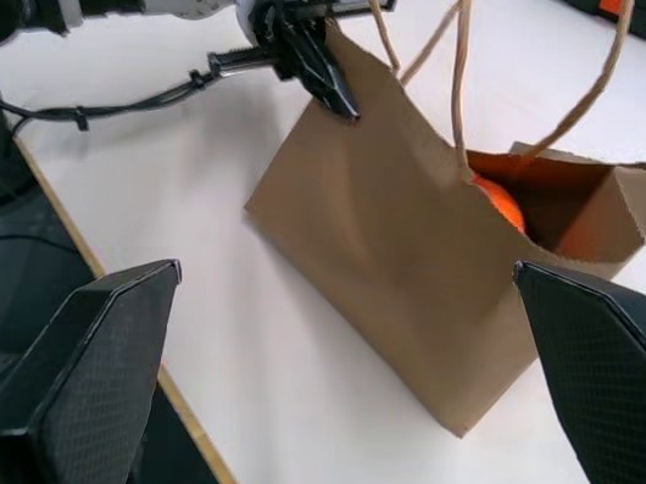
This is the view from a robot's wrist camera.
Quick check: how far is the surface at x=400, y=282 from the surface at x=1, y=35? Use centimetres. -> 25.7
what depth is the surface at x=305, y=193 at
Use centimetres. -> 29.0
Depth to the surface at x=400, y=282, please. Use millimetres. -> 254
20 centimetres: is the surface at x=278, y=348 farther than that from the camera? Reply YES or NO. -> YES
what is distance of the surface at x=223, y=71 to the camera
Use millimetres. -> 297
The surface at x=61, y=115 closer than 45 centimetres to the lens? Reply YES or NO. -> YES
